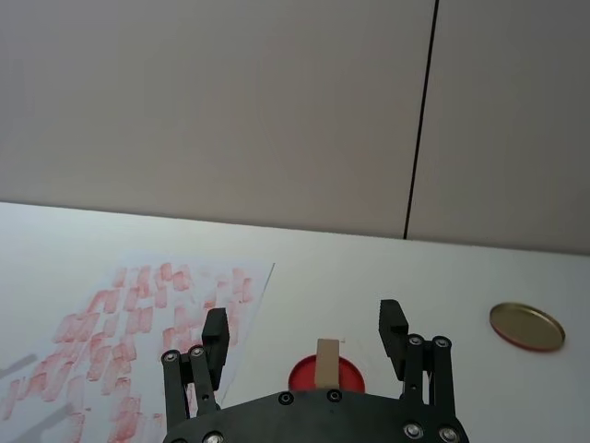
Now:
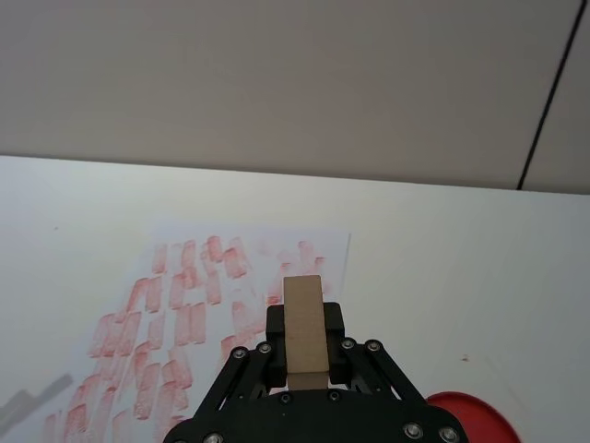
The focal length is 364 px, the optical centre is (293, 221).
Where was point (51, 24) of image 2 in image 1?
[57, 101]
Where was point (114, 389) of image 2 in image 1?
[72, 362]
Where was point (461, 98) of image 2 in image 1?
[354, 170]
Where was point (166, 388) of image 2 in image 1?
[115, 361]
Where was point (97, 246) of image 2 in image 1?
[66, 268]
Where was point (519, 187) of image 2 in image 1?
[404, 237]
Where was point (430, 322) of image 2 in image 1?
[322, 320]
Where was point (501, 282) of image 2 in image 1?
[377, 296]
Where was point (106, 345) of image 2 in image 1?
[67, 334]
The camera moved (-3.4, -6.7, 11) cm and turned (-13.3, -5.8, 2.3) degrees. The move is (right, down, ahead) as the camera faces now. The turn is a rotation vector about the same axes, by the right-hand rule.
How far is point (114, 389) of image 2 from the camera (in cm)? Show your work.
Same point in image 1: (72, 362)
Lens distortion: small
Without the rotation = (72, 362) rotated by (13.3, 5.8, -2.3) degrees = (134, 274)
Parallax in y = 274 - 389 = -115 px
Pixels from centre = 274 - 221 = 53 px
Depth = (focal length * move down - pixels from centre * move ahead) / parallax = (364 * (-6.7) - 53 * 11) / (-115) = (-2438.8 - 583) / (-115) = -3021.8 / (-115) = 26.3 cm
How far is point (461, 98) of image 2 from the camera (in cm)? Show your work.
Same point in image 1: (354, 170)
Lens distortion: small
Without the rotation = (354, 170) rotated by (13.3, 5.8, -2.3) degrees = (394, 73)
Parallax in x = 394 - 461 = -67 px
Pixels from centre = 394 - 293 = 101 px
Depth = (focal length * move right - pixels from centre * move ahead) / parallax = (364 * (-3.4) - 101 * 11) / (-67) = (-1237.6 - 1111) / (-67) = -2348.6 / (-67) = 35.1 cm
